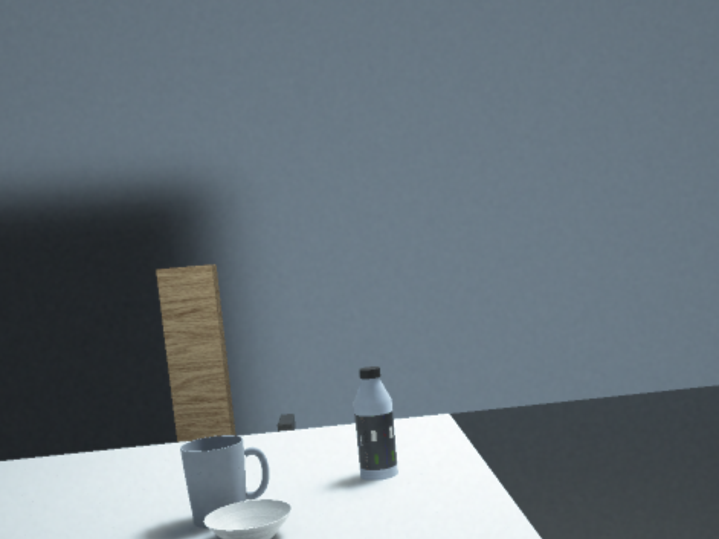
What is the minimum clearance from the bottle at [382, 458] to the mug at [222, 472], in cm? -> 15
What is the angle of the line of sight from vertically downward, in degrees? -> 89
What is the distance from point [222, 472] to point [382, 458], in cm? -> 24
